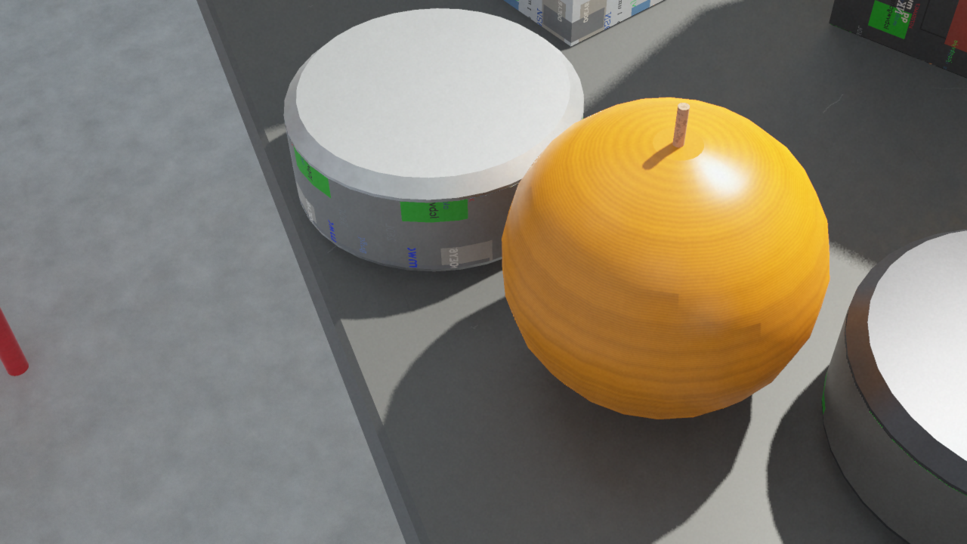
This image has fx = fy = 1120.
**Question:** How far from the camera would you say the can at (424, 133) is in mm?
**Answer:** Approx. 300 mm

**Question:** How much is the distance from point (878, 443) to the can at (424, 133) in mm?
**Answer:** Approx. 139 mm

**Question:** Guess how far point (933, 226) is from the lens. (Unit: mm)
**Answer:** Approx. 322 mm

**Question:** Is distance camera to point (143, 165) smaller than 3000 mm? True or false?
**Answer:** True

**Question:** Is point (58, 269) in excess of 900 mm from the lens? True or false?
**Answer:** True

